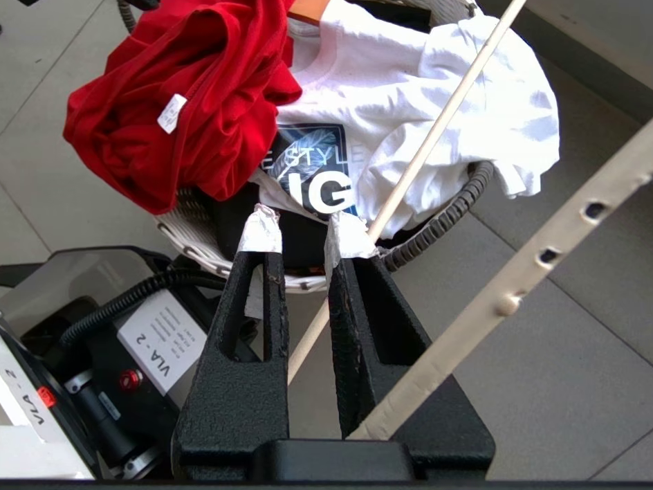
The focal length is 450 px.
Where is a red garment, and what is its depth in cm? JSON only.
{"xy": [206, 49], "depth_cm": 38.6}
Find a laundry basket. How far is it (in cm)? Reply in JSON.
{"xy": [185, 224], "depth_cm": 49.4}
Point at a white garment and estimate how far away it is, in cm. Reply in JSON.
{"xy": [378, 72], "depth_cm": 40.9}
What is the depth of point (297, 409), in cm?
72.5
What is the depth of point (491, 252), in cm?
65.3
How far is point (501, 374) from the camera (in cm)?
63.8
